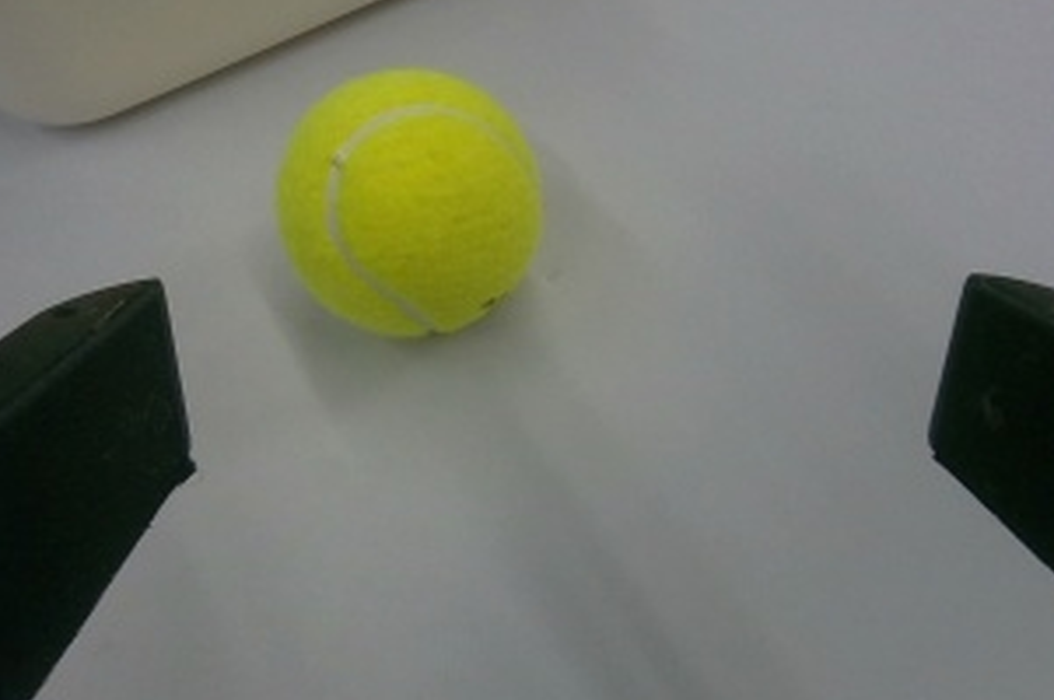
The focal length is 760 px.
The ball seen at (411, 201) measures 62 millimeters across.
